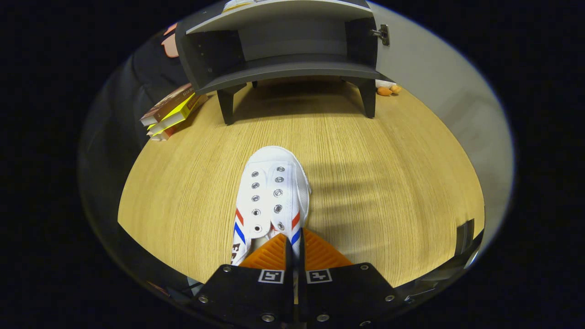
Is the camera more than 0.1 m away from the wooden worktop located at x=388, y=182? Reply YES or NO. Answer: YES
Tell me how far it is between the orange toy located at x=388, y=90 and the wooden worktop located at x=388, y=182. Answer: approx. 0.359 m
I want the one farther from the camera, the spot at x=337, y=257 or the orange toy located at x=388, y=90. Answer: the orange toy located at x=388, y=90
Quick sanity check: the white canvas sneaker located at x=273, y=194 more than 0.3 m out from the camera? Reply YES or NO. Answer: NO
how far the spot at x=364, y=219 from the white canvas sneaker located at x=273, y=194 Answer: approx. 0.122 m
